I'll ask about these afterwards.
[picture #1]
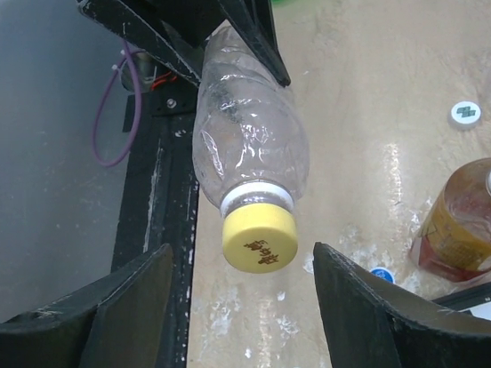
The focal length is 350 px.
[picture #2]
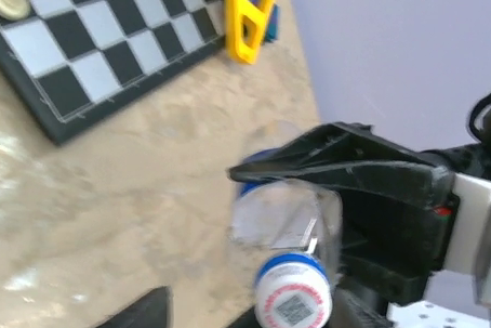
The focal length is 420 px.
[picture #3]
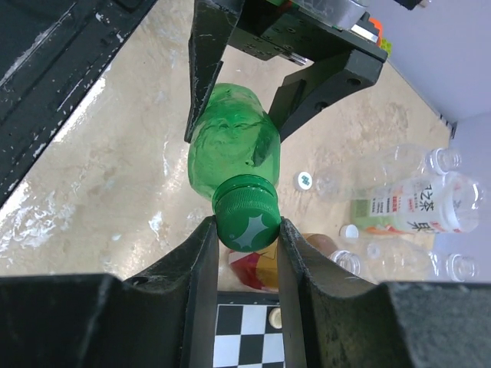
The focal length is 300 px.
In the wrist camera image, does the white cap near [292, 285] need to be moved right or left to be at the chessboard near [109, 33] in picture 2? left
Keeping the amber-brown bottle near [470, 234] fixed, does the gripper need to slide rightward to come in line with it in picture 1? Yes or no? yes
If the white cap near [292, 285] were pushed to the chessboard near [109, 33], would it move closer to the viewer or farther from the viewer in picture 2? farther
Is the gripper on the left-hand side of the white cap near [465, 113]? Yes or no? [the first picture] yes
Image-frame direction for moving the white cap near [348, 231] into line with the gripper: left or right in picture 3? left
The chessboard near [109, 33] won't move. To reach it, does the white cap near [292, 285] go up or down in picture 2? up
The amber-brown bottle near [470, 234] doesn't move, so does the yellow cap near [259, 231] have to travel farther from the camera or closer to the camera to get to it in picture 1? farther
